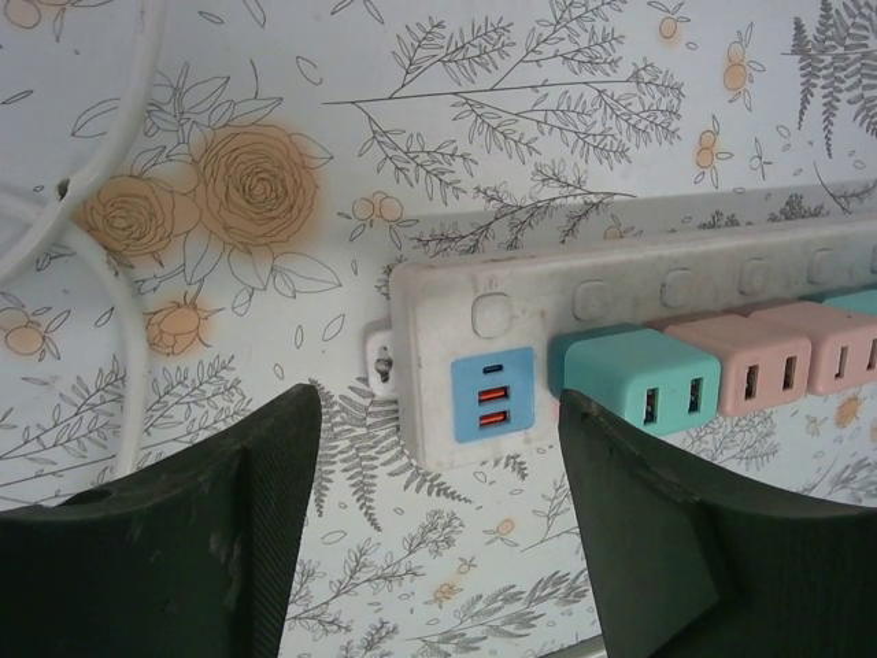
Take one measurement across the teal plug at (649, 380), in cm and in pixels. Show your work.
Actual size ≈ 5.9 cm
Opposite edges: (553, 342), (716, 406)
Size in pixels = √((716 - 553)² + (406 - 342)²) = 175 px
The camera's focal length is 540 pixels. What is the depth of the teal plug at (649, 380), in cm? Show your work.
Depth = focal length · actual size / size in pixels = 540 · 5.9 / 175 = 18.2 cm
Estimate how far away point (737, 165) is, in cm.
25.3
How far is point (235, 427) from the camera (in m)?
0.110
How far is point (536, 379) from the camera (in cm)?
20.8
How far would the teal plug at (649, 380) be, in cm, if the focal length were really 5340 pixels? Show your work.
Depth = focal length · actual size / size in pixels = 5340 · 5.9 / 175 = 180.0 cm
